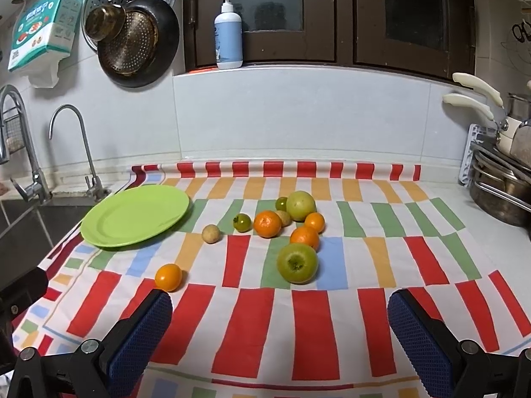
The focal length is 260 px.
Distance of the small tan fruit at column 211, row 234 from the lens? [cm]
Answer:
Around 37.6 centimeters.
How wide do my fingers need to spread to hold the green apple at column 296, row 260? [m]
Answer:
Around 0.047 meters.
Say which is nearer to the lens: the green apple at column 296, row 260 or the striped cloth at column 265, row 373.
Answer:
The striped cloth.
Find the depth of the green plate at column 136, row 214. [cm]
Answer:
Around 44.8 centimeters.
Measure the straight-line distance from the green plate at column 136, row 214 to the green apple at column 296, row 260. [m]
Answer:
Around 0.335 meters.
